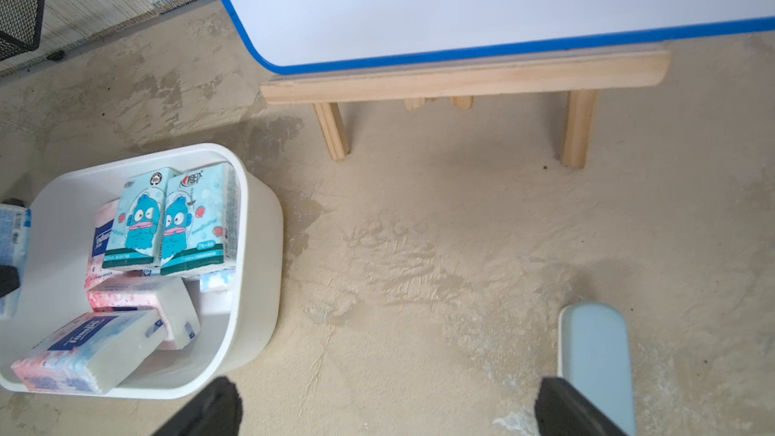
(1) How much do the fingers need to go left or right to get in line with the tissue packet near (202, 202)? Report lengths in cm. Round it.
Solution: Left: 14 cm.
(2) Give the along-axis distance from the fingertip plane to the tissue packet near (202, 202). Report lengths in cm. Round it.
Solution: 16 cm.
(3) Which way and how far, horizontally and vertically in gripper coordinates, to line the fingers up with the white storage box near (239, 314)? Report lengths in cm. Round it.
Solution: Left: 10 cm, down: 6 cm.
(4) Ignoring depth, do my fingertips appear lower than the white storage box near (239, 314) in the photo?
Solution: Yes.
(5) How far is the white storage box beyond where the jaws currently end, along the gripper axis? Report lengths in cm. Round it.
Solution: 10 cm.
